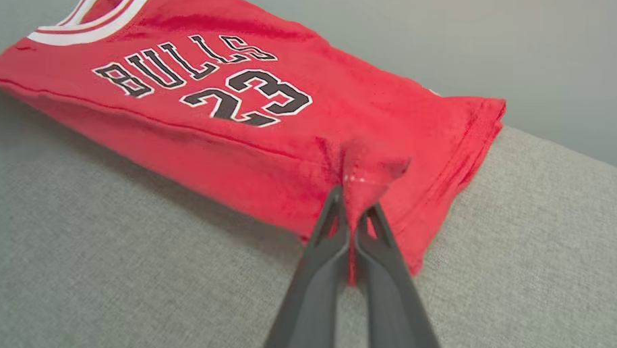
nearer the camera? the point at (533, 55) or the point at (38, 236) the point at (38, 236)
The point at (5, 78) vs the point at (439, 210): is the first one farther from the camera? yes
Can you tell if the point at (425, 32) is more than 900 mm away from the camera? no
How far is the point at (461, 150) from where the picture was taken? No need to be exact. 256 mm
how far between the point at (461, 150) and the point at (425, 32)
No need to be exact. 269 mm
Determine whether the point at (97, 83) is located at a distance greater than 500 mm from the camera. no
